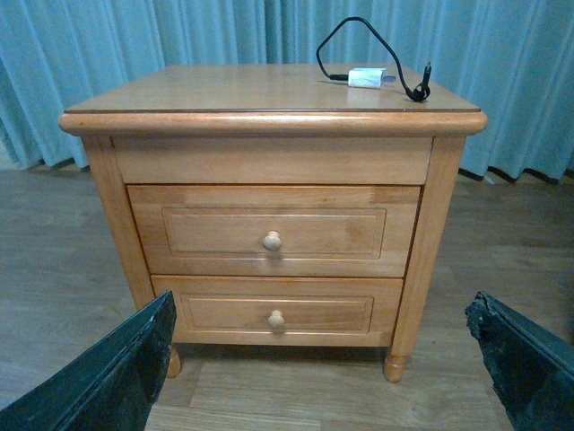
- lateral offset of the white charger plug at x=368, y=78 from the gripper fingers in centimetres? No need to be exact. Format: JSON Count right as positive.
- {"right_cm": 10}
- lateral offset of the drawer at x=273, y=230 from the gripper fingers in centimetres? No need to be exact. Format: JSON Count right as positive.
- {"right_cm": -3}
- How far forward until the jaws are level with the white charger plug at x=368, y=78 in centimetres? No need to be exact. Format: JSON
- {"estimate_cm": 43}
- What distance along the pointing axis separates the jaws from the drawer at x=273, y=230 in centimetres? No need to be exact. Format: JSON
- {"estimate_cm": 33}
